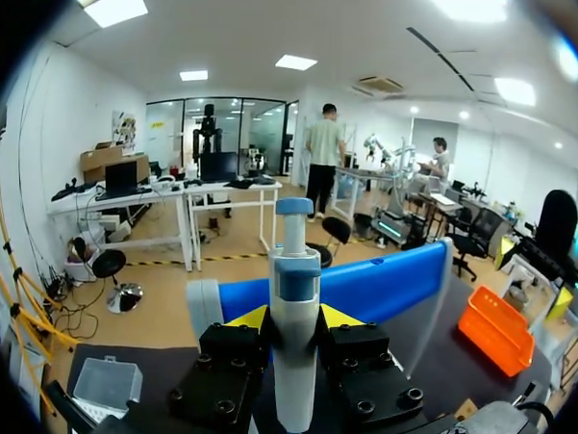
Please report how much more distance separates the camera from the point at [191, 87] than from the point at [294, 277].
~401 cm

what depth is the point at [172, 296] at
~133 cm

The point at [302, 341] vs the point at [365, 123]: is the first one nearer the camera?
Yes

Work out how far the point at [302, 341] is from the point at [215, 333].
~4 cm

What distance is the point at [215, 333] from the camera at?
~8 cm

